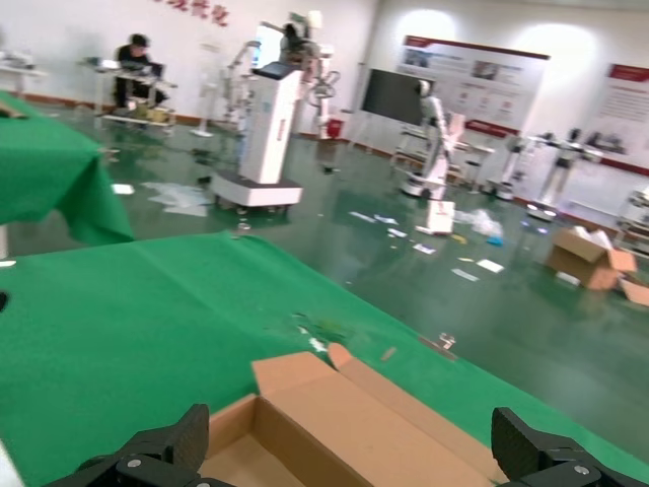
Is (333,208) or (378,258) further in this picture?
(333,208)

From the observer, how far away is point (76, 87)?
14.948 feet

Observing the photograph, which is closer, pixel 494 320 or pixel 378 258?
pixel 494 320

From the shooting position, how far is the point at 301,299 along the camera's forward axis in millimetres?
743

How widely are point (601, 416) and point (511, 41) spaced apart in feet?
17.552

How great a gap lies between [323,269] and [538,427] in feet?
7.060

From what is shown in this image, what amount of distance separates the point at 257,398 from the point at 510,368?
210.2 cm

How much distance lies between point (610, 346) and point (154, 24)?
5.639m

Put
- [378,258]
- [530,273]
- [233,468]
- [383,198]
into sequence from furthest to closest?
[383,198], [530,273], [378,258], [233,468]

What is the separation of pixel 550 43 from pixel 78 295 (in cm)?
650.2

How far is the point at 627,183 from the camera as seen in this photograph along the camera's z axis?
16.566 feet

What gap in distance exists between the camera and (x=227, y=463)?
0.399 m

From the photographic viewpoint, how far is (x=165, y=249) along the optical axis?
0.783m

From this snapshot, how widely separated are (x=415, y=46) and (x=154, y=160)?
452.5cm

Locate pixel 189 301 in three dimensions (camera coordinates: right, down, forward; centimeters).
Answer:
(-22.2, 9.0, 64.2)

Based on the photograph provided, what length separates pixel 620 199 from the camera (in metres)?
5.085

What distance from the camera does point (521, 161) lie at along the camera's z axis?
559.1 cm

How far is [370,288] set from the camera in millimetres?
2617

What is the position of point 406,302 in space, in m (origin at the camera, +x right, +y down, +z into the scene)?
(0.509, 0.363, 2.547)

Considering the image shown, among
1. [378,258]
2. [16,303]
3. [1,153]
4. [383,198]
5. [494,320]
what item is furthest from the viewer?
[383,198]

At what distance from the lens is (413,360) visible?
0.654 m

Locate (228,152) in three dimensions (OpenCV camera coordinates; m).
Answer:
(-1.204, -1.148, 4.879)

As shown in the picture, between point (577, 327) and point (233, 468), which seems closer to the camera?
point (233, 468)
